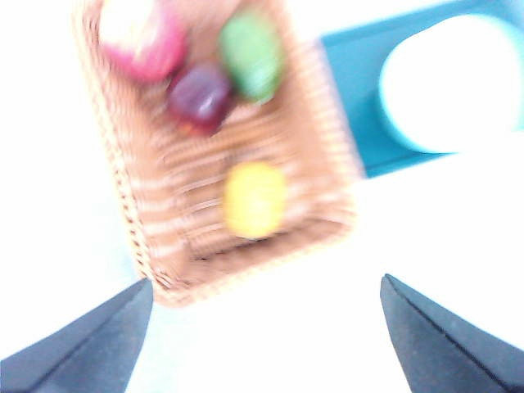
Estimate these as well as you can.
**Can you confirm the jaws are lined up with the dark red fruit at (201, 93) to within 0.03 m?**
Nope.

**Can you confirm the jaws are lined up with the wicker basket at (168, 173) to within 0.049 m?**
Nope.

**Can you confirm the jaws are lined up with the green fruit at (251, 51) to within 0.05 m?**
Nope.

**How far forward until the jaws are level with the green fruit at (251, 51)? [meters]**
Approximately 0.269 m.

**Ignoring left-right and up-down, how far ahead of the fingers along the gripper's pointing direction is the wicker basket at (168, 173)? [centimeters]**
Approximately 25.6 cm.

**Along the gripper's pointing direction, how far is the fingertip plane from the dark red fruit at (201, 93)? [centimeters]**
Approximately 23.8 cm.

